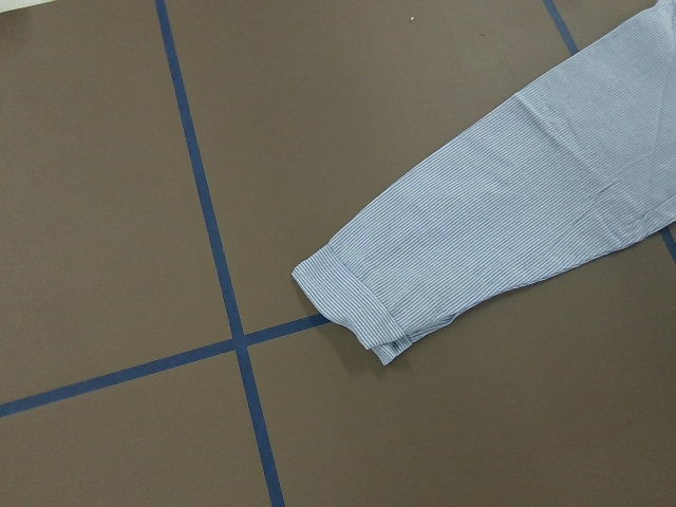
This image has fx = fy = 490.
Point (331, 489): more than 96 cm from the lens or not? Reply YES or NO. NO.
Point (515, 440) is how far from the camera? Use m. 0.397 m.
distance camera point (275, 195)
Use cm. 45.3 cm.
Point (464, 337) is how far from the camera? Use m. 0.421 m.
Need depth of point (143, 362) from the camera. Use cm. 40.8 cm.
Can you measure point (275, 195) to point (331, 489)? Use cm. 25.4 cm.
